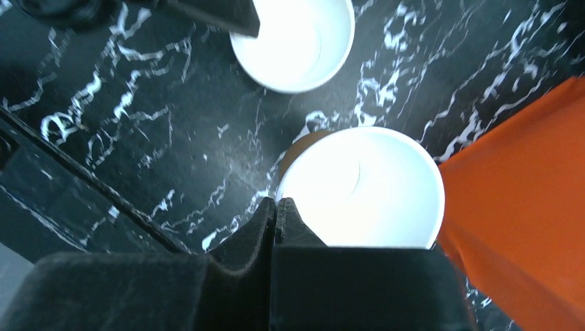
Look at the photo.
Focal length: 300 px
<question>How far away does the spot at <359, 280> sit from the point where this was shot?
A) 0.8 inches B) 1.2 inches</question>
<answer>B) 1.2 inches</answer>
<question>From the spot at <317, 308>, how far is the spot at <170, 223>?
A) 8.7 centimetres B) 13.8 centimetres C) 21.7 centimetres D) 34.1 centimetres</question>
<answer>D) 34.1 centimetres</answer>
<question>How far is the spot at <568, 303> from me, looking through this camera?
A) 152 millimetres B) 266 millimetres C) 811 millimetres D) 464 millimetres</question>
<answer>A) 152 millimetres</answer>
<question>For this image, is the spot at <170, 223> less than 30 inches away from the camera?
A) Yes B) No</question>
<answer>A) Yes</answer>
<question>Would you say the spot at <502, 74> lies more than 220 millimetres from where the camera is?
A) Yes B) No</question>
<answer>A) Yes</answer>
